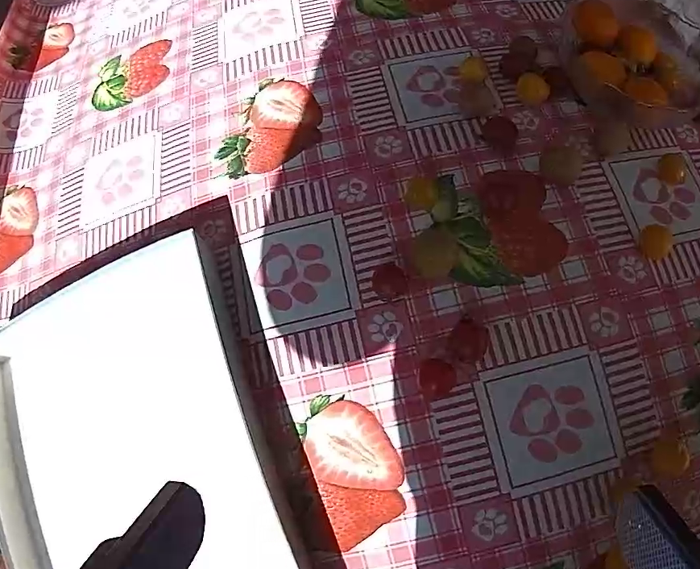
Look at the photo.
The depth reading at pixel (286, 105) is 35.2 cm.
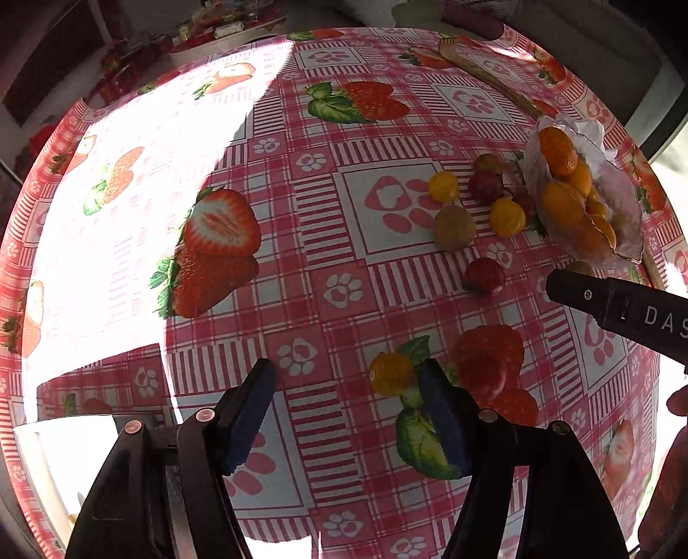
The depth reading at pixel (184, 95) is 20.6 cm.
